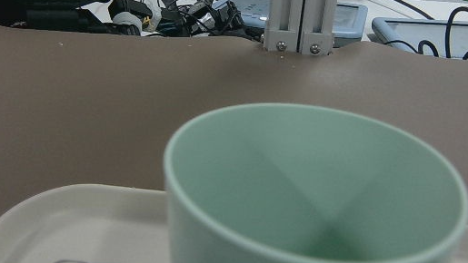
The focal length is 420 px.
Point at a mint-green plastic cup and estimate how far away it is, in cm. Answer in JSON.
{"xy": [293, 196], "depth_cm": 16.3}
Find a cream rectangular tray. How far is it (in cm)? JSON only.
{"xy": [79, 235], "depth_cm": 19.6}
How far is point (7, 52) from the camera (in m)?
0.38
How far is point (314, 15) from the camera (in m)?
0.41
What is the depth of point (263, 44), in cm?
42.6
